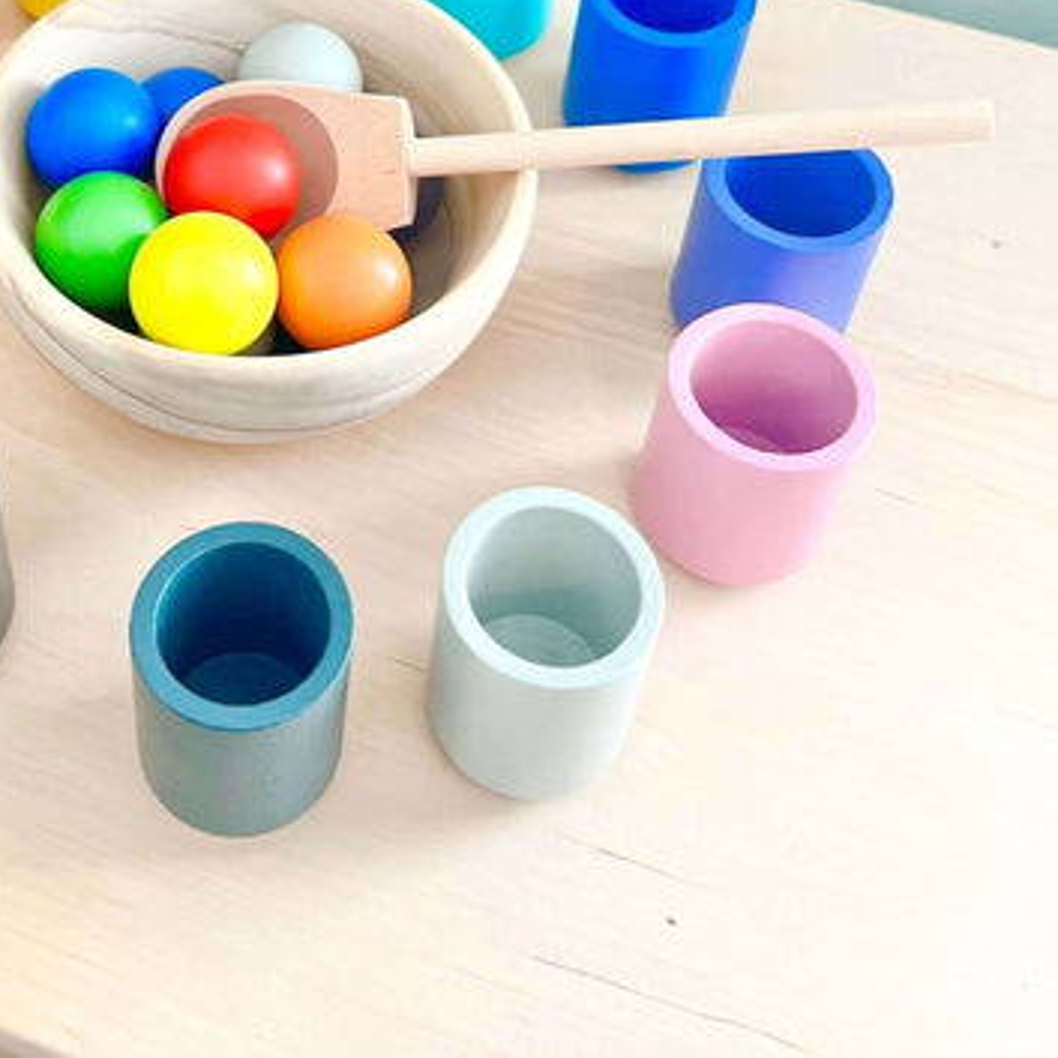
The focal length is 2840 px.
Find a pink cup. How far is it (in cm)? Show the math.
Position in the image: (750, 442)
Edges: (702, 576), (798, 313)
Apparent size = √((798 − 702)² + (576 − 313)²) = 280 px
Real size ≈ 5.4 cm
Depth = focal length × real size ÷ apparent size = 2840 × 5.4 ÷ 280 = 54.8 cm
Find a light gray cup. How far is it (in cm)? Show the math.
Position in the image: (540, 639)
Edges: (517, 798), (567, 490)
Apparent size = √((567 − 517)² + (798 − 490)²) = 312 px
Real size ≈ 5.7 cm
Depth = focal length × real size ÷ apparent size = 2840 × 5.7 ÷ 312 = 51.9 cm
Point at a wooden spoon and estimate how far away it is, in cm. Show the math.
Position in the image: (397, 160)
Edges: (157, 160), (990, 130)
Apparent size = √((990 − 157)² + (160 − 130)²) = 834 px
Real size ≈ 16.8 cm
Depth = focal length × real size ÷ apparent size = 2840 × 16.8 ÷ 834 = 57.2 cm
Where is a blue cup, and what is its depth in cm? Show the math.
Position in the image: (241, 675)
Edges: (232, 834), (247, 523)
Apparent size = √((247 − 232)² + (834 − 523)²) = 311 px
Real size ≈ 5.7 cm
Depth = focal length × real size ÷ apparent size = 2840 × 5.7 ÷ 311 = 52.1 cm
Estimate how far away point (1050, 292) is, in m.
0.599
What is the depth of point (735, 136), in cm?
55.4
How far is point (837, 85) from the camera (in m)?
0.643
